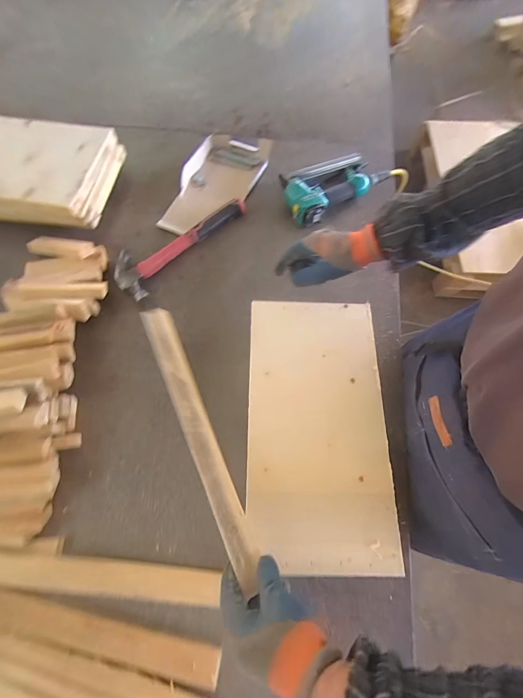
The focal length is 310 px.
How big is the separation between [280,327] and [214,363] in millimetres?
140

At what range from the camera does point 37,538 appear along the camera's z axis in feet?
1.529

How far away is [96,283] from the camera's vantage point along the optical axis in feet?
2.030

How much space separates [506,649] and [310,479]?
49.29 inches

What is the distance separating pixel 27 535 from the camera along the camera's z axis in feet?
1.498

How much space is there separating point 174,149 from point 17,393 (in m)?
0.744

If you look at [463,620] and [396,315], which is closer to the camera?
[396,315]

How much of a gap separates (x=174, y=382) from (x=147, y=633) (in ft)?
1.113

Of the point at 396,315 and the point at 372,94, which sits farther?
the point at 372,94

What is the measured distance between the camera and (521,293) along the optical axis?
0.958ft

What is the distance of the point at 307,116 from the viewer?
874 millimetres

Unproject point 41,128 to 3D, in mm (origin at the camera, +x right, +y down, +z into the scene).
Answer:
(-484, -486, 691)

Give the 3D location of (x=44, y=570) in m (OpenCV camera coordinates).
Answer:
(-0.305, 0.312, 0.441)

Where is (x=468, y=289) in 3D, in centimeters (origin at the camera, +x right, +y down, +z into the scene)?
(95.6, -27.5, 144.7)

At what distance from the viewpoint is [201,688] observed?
0.402m

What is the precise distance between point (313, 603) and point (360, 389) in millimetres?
324

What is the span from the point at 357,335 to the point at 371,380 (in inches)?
3.46

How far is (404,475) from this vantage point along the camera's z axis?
0.518 metres

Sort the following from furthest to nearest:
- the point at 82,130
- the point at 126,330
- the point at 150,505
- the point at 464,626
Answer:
the point at 464,626 > the point at 82,130 > the point at 126,330 > the point at 150,505

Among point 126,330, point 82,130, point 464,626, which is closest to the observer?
point 126,330

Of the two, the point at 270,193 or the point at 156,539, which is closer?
the point at 156,539

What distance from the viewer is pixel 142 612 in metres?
0.444

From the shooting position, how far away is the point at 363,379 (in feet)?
1.815
